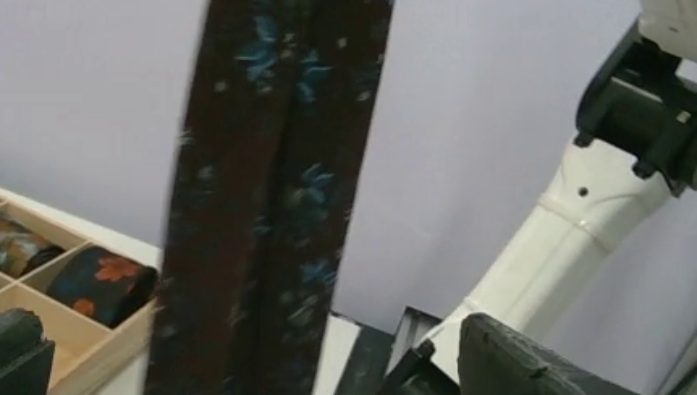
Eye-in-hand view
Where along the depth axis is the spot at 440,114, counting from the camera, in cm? 75.5 cm
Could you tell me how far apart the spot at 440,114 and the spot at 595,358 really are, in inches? 13.6 in
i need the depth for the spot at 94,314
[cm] 60.7 cm
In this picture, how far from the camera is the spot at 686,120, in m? 0.451 m
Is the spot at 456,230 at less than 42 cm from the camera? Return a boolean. False
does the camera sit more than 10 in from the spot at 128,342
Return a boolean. True
